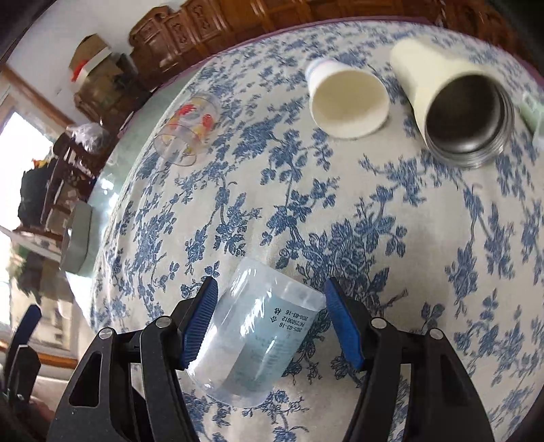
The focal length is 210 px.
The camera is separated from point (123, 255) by 260 millimeters.
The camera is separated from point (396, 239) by 127 millimeters.
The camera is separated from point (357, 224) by 143 millimeters.
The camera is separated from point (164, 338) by 63 millimeters.
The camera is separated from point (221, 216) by 201 millimeters.
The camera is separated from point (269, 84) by 270 millimeters.
